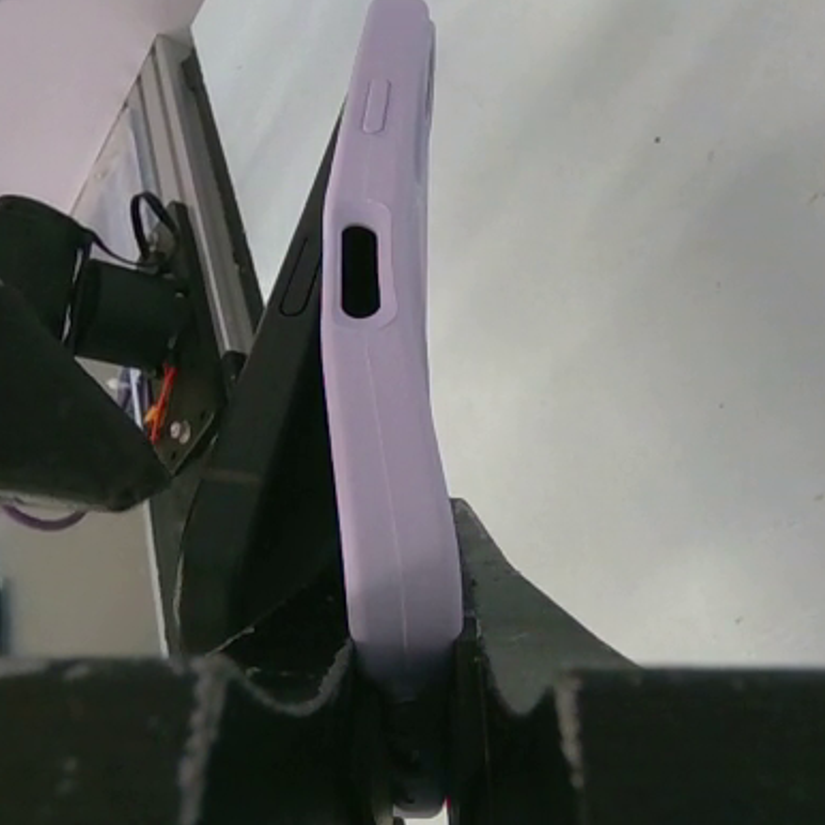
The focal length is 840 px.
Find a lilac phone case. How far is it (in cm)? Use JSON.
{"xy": [400, 554], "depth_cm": 8.7}
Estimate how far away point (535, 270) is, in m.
0.315
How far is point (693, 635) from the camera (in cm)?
24.0
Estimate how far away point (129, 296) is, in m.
0.503
